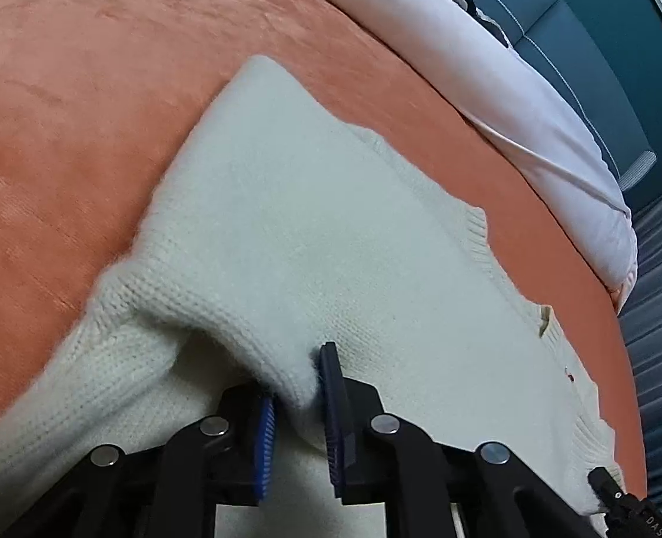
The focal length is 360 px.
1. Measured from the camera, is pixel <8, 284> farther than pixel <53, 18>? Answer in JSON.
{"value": false}
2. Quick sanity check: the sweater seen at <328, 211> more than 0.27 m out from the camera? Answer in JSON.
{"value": false}
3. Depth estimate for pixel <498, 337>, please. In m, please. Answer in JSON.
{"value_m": 0.206}
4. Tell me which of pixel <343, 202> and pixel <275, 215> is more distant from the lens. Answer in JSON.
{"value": "pixel <343, 202>"}
